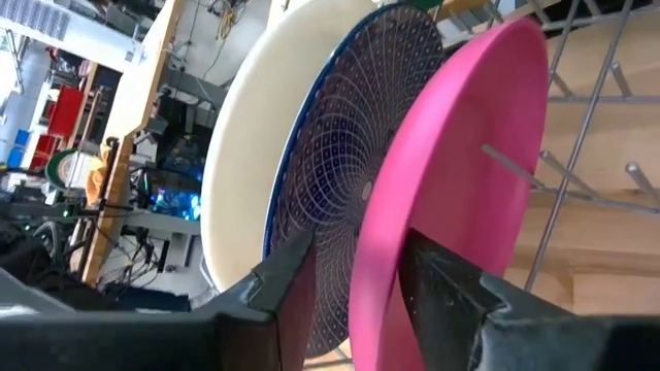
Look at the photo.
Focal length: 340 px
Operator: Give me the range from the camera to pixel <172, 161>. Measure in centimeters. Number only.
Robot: 212.9
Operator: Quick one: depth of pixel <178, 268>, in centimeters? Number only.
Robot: 273.7
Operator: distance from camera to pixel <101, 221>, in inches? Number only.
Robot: 60.3
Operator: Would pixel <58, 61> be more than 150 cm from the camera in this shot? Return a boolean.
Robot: True
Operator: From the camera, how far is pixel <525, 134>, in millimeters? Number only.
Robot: 196
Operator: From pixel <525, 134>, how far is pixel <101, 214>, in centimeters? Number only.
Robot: 178.8
